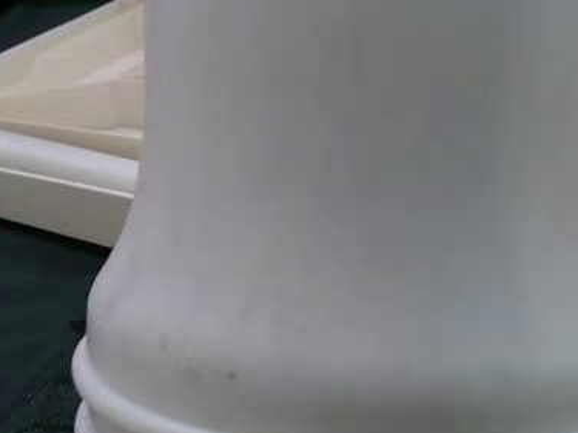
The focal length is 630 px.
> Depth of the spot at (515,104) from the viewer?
5.6 cm from the camera.
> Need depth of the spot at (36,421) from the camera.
Around 7.1 cm.
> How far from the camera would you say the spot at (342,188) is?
Maybe 5.6 cm.
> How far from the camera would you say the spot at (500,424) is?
It's 5.5 cm away.
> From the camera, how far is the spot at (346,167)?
The spot at (346,167) sits about 5.6 cm away.
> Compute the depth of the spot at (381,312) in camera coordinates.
About 5.6 cm.
